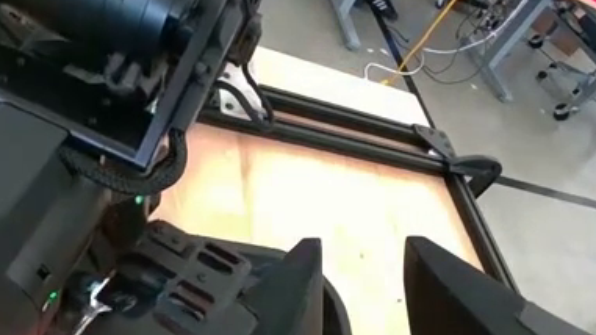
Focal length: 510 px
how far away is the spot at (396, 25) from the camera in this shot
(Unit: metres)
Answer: 3.108 metres
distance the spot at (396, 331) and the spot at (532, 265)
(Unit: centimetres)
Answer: 185.7 centimetres
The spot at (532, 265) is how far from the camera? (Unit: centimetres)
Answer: 208.2 centimetres
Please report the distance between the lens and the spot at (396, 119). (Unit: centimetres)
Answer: 70.6 centimetres
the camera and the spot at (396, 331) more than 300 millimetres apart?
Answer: yep
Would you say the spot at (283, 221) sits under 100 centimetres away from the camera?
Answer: yep
